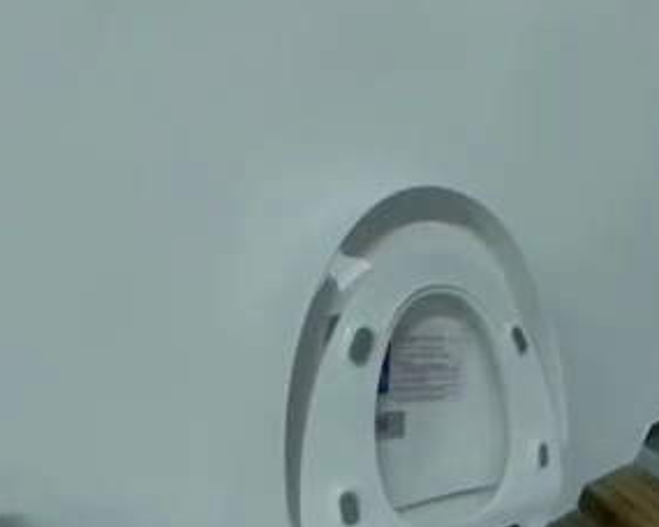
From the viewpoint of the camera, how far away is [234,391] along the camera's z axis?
0.480m

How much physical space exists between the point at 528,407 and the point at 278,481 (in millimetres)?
413

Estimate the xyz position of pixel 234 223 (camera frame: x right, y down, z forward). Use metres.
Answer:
(-0.114, -0.050, 0.459)

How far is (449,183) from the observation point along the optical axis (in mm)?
515

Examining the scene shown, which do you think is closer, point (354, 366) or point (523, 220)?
point (354, 366)

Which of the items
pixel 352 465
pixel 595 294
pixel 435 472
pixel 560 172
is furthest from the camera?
pixel 595 294

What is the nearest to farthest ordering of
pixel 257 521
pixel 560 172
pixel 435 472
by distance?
pixel 435 472
pixel 257 521
pixel 560 172

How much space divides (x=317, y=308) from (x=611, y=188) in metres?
0.668

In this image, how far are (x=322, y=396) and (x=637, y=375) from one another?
102.7 centimetres

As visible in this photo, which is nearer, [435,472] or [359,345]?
[359,345]

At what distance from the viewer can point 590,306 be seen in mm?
639

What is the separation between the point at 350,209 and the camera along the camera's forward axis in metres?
0.488

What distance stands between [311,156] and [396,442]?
386mm

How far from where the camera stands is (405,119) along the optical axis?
489 millimetres

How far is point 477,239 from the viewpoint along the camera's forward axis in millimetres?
479

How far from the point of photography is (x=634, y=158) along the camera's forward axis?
612 mm

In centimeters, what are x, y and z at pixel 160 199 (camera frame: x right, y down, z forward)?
(-19.6, -7.9, 43.7)

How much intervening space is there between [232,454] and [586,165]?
2.629ft

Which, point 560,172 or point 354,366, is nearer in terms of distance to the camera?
point 354,366

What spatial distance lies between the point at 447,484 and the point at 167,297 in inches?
18.11

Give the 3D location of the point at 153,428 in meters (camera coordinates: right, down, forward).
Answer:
(-0.254, 0.204, 0.458)

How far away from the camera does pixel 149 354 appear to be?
0.449 m

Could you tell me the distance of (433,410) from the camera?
438 millimetres
